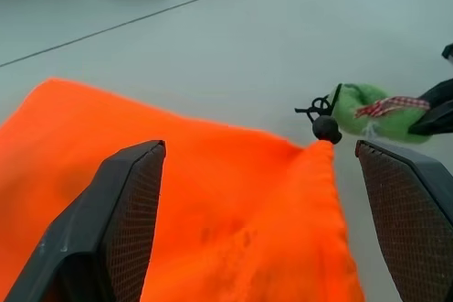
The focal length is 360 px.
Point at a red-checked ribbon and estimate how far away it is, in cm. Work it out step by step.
Location: (385, 106)
Edge pixels: (356, 110), (426, 101)
Size in pixels = √((426 − 356)² + (110 − 101)²) = 71 px
Physical size ≈ 4.6 cm
Depth = focal length × physical size ÷ size in pixels = 360 × 4.6 ÷ 71 = 23.3 cm
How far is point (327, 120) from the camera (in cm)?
24.2
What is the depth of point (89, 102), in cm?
22.7
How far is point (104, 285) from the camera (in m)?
0.062
